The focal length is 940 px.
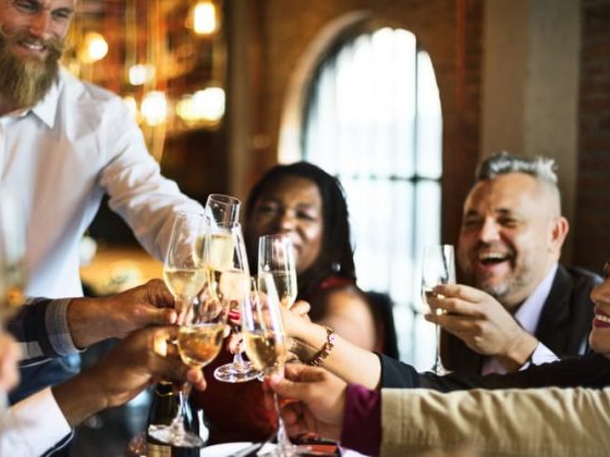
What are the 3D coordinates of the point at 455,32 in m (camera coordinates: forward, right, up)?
(4.83, 0.77, 1.01)

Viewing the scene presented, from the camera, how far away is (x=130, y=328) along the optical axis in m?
2.05

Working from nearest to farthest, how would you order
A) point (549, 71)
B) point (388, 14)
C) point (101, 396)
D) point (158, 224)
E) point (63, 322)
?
1. point (101, 396)
2. point (63, 322)
3. point (158, 224)
4. point (549, 71)
5. point (388, 14)

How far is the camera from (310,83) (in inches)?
254

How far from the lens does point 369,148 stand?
6105mm

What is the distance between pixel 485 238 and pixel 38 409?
1735 millimetres

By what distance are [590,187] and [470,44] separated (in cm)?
109

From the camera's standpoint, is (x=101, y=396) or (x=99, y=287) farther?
(x=99, y=287)

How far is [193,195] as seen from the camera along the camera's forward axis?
8059 millimetres

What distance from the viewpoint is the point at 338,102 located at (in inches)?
249

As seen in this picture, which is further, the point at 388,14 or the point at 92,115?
the point at 388,14

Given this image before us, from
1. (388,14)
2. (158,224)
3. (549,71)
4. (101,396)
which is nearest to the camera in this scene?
(101,396)

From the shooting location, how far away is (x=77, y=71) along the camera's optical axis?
771cm

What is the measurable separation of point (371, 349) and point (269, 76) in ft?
14.2

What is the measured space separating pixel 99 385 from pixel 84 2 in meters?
7.30

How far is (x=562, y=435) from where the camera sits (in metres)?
1.55

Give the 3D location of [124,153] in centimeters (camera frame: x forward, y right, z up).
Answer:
(283, -55, 23)

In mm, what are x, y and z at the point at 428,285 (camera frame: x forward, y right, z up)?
(2439, 320, -148)

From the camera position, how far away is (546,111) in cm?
414

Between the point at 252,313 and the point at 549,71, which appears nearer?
the point at 252,313

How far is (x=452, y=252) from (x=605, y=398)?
0.89 metres

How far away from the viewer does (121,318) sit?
6.70ft

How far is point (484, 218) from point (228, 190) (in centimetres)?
456
